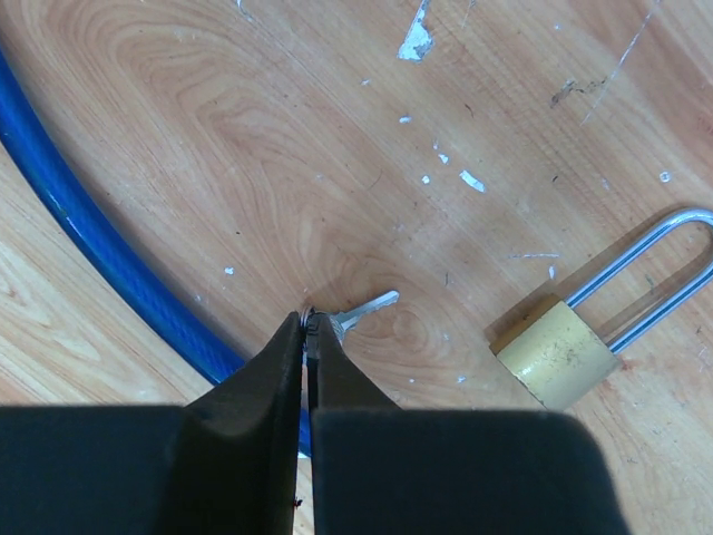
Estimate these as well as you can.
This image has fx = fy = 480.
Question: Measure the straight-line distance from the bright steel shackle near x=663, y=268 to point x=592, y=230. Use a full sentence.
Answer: From the bright steel shackle near x=663, y=268 to point x=592, y=230 it is 2.6 cm.

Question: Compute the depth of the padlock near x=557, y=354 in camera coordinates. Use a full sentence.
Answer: The camera sees the padlock near x=557, y=354 at a depth of 14.5 cm.

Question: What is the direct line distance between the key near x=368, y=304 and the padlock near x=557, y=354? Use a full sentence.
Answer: The distance separating the key near x=368, y=304 and the padlock near x=557, y=354 is roughly 5.8 cm.

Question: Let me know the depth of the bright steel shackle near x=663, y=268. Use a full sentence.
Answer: Seen from the camera, the bright steel shackle near x=663, y=268 lies at a depth of 15.0 cm.

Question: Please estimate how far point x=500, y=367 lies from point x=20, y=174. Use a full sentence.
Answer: The distance of point x=500, y=367 from point x=20, y=174 is about 16.4 cm.

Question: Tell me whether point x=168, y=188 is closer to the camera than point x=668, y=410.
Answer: yep

